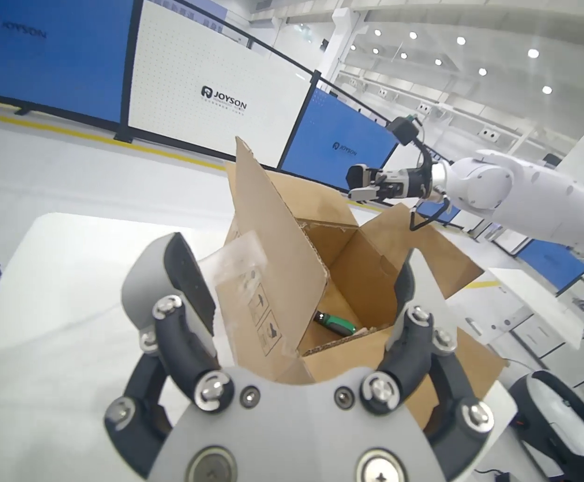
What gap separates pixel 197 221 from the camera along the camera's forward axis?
1.55 m

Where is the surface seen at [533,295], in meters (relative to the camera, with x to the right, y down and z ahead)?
(1.561, 0.357, 1.302)

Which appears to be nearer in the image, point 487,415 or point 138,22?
point 487,415

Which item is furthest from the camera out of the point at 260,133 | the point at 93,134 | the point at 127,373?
the point at 260,133

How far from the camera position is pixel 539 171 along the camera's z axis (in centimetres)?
31.9

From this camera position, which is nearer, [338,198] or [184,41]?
[338,198]

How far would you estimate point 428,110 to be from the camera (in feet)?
17.10

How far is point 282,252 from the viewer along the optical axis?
19.7cm

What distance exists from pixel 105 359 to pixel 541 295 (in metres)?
2.27

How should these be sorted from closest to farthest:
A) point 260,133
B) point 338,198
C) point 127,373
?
point 127,373
point 338,198
point 260,133

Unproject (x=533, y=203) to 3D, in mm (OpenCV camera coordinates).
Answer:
(392, -61, 328)

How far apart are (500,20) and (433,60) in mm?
1661

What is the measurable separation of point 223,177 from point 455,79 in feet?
21.42

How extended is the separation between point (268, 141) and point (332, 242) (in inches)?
87.56

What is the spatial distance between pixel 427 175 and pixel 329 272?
0.31m

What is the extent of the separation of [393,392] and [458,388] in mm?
32

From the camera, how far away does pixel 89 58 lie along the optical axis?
4.918ft

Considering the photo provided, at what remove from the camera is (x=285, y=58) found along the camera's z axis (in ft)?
6.42

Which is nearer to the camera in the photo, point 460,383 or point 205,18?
point 460,383

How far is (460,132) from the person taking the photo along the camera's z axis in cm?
510.6

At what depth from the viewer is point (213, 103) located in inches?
79.21

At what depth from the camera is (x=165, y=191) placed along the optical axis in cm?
165.0

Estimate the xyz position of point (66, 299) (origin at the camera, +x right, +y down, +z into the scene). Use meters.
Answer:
(-0.318, 0.083, 0.305)
